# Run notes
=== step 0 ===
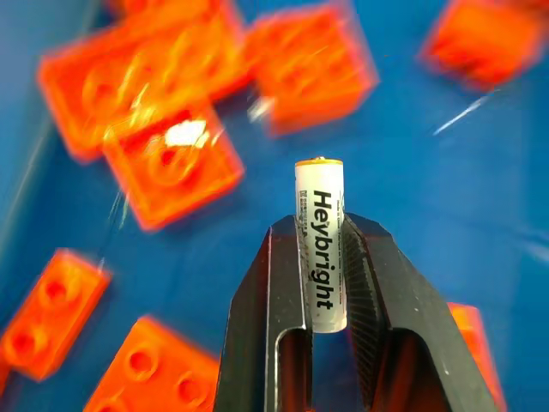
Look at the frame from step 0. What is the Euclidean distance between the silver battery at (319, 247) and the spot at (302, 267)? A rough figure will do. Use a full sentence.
Going straight from the silver battery at (319, 247) to the spot at (302, 267) covers 20 mm.
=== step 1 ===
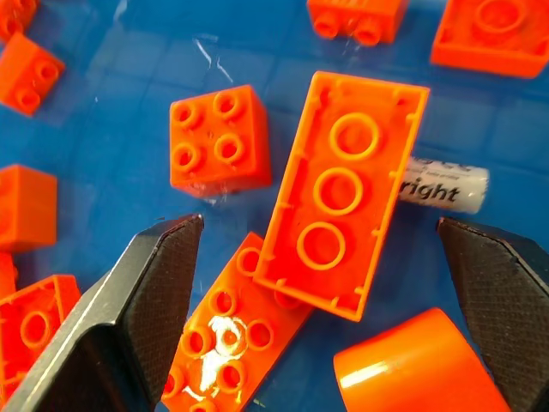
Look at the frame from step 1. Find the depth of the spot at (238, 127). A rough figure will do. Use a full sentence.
The distance between the lens and the spot at (238, 127) is 109 mm.
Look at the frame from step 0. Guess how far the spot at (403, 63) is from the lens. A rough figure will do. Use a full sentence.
Looking through the camera, the spot at (403, 63) is about 143 mm away.
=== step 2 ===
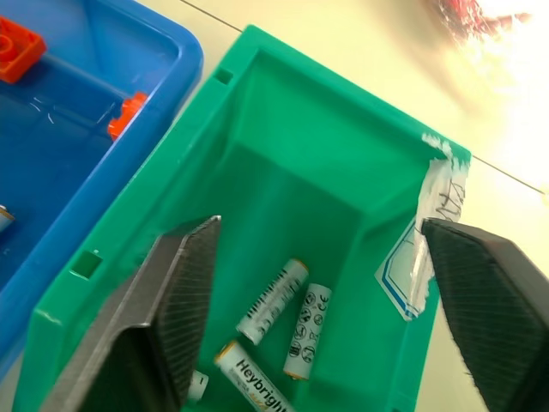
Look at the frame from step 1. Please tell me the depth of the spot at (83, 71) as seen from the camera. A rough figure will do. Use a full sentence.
The distance from the camera to the spot at (83, 71) is 164 mm.
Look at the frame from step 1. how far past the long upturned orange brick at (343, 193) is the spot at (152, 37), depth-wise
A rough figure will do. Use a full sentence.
The spot at (152, 37) is more remote from the camera than the long upturned orange brick at (343, 193) by 67 mm.
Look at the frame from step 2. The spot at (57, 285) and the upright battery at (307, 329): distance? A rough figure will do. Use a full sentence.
distance from the spot at (57, 285) to the upright battery at (307, 329) is roughly 129 mm
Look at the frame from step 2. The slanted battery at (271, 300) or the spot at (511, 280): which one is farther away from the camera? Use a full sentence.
Between the slanted battery at (271, 300) and the spot at (511, 280), the one lying at greater depth is the slanted battery at (271, 300).
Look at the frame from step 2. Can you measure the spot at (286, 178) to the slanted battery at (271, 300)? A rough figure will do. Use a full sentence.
The straight-line distance between the spot at (286, 178) and the slanted battery at (271, 300) is 78 mm.
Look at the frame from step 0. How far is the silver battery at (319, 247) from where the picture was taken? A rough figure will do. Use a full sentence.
From where the picture was taken, the silver battery at (319, 247) is about 92 mm away.
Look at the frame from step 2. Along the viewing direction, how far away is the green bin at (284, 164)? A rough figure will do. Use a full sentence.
Relative to the camera, the green bin at (284, 164) sits at a depth of 221 mm.
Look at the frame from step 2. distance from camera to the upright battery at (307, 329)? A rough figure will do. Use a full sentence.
Seen from the camera, the upright battery at (307, 329) lies at a depth of 188 mm.
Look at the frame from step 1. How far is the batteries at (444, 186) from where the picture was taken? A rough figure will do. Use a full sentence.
Judging by eye, the batteries at (444, 186) are 97 mm from the camera.
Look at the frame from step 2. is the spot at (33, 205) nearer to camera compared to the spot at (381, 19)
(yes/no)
yes
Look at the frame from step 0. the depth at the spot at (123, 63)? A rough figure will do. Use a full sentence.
The spot at (123, 63) is at a depth of 124 mm.
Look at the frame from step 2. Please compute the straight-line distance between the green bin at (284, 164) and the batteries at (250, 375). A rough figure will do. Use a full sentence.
The batteries at (250, 375) lie at a distance from the green bin at (284, 164) of about 125 mm.
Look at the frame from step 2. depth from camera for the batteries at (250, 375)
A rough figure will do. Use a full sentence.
Relative to the camera, the batteries at (250, 375) sit at a depth of 169 mm.
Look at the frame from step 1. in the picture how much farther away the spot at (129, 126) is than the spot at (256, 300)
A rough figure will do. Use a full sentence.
From the camera, the spot at (129, 126) is more distant than the spot at (256, 300) by 44 mm.
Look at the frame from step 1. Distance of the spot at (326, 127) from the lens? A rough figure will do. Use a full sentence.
Measured from the camera, the spot at (326, 127) is 94 mm away.
